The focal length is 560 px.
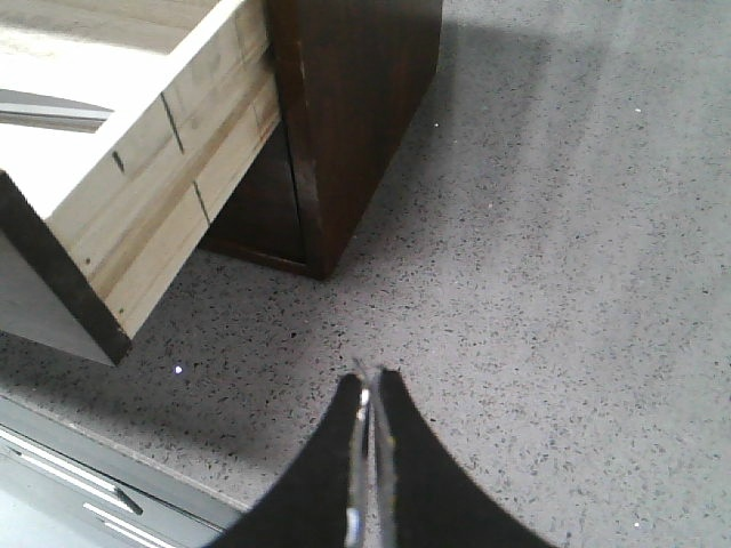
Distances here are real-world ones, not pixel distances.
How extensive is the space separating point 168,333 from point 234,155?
0.457ft

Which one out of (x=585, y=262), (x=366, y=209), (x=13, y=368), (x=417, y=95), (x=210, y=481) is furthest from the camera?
(x=417, y=95)

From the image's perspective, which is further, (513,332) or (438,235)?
(438,235)

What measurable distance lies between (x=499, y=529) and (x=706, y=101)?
1.607ft

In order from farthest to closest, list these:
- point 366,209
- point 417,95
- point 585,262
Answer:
point 417,95 → point 366,209 → point 585,262

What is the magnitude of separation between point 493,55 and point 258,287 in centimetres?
31.7

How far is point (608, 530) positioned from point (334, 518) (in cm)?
22.5

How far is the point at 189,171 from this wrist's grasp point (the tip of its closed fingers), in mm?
121

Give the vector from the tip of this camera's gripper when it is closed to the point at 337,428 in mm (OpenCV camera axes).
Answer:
(-6, -5, -27)

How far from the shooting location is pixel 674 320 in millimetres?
312

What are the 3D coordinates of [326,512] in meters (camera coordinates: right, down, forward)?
(-0.005, 0.031, 0.069)

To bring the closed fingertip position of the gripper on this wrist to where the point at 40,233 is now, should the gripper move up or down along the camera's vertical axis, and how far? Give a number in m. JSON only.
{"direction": "up", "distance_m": 0.039}

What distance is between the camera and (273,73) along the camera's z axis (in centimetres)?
23.6

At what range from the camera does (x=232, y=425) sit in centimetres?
28.1

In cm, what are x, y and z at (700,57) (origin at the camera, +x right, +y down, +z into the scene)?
(29.0, -17.9, 49.4)

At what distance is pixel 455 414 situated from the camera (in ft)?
0.923

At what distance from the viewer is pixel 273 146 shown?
26.7cm

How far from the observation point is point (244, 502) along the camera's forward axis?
0.257 meters

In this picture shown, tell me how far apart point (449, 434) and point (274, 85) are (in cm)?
18.2

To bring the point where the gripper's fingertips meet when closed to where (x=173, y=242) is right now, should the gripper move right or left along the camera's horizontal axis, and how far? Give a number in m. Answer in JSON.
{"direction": "left", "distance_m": 0.070}

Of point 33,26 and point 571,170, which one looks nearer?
point 33,26

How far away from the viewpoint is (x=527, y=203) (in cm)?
37.8

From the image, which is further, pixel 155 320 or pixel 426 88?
pixel 426 88

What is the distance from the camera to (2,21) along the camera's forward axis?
0.313 m

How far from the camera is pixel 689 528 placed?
0.244 metres

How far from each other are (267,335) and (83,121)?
14.0cm

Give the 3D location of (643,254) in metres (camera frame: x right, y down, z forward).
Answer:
(0.168, -0.005, 0.346)
